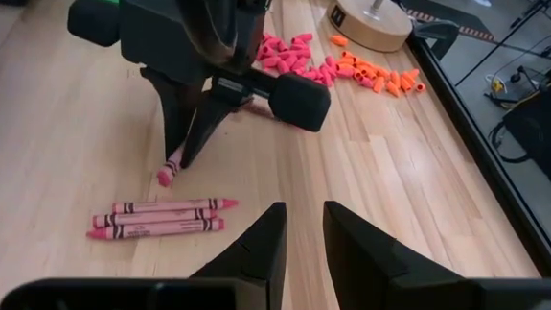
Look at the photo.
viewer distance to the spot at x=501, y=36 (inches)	128.4
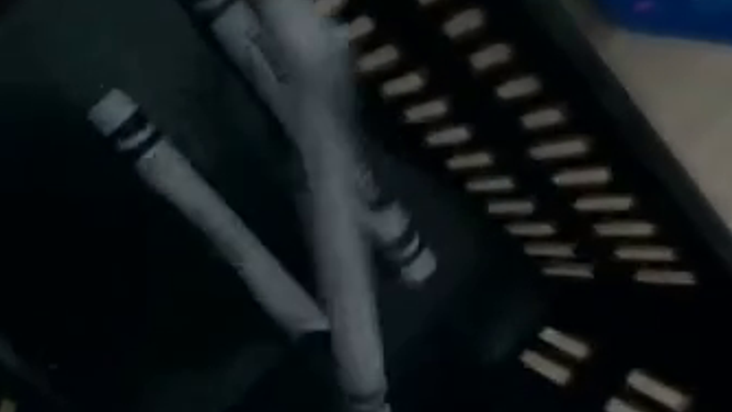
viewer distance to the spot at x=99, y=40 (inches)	5.0
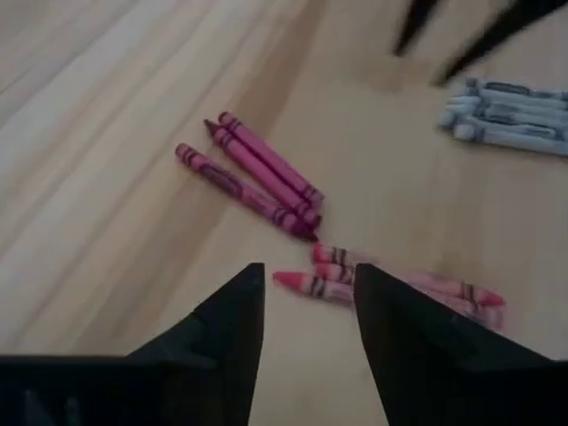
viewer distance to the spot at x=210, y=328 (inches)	2.6
